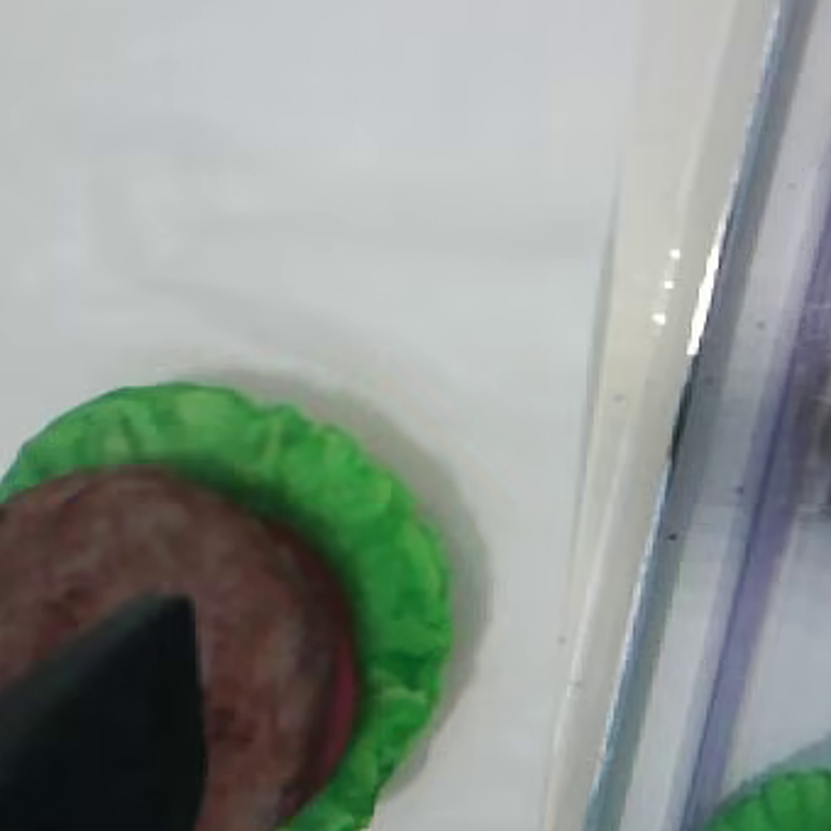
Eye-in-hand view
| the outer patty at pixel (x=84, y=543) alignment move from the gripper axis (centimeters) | 10.0 to the left and 5.0 down |
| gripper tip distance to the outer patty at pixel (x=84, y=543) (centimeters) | 16.9 |
